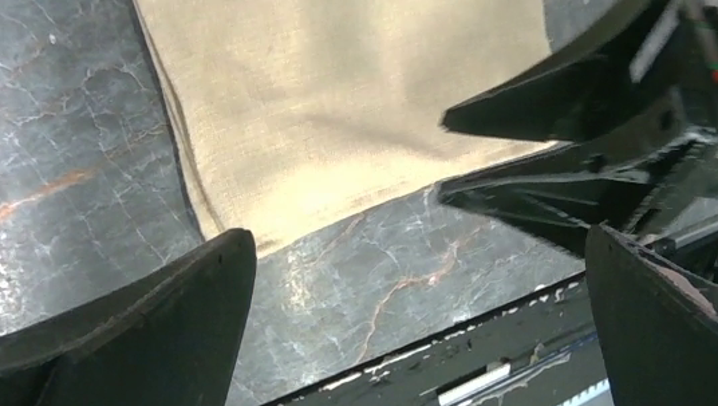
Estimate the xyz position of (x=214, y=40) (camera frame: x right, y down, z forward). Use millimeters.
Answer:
(-73, -84, 302)

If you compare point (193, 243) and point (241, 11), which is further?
point (193, 243)

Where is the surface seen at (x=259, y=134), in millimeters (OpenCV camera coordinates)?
(-54, -38, 323)

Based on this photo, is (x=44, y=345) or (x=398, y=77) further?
(x=398, y=77)

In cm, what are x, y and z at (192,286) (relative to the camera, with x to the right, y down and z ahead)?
(-3.0, 1.5, 11.2)

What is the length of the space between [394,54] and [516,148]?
11.7cm

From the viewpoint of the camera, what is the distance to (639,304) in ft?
0.347

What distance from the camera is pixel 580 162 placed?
0.223 meters

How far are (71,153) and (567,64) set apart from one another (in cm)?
23.6

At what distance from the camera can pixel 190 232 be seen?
0.326 metres

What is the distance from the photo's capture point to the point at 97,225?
0.305m

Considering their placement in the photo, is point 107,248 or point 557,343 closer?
point 107,248

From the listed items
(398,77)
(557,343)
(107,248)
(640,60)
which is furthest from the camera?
(557,343)

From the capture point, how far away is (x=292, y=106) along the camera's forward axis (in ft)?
1.078

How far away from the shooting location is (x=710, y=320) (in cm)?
8.1

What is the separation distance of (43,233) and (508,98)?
0.232m

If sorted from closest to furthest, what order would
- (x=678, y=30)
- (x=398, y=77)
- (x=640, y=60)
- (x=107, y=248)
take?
(x=678, y=30) → (x=640, y=60) → (x=107, y=248) → (x=398, y=77)

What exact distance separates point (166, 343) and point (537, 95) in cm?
21.4

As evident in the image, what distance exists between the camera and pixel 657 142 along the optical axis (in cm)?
19.4

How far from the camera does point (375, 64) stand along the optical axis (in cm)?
34.3

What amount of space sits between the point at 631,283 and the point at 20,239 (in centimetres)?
27.9

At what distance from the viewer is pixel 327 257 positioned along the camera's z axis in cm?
36.8

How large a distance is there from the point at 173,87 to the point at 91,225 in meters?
0.079
